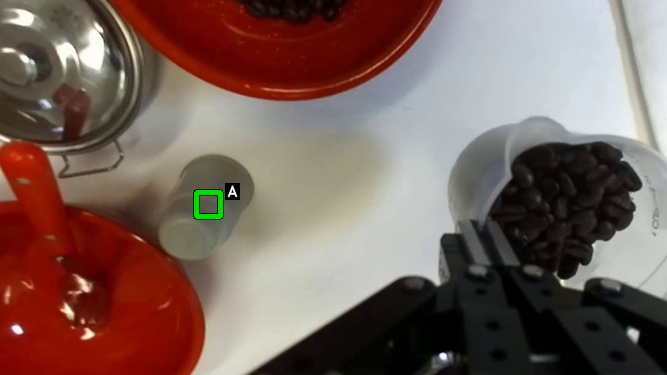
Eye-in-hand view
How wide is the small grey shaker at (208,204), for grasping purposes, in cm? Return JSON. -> {"result_cm": 3.9}
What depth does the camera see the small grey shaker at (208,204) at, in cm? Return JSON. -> {"result_cm": 23.5}
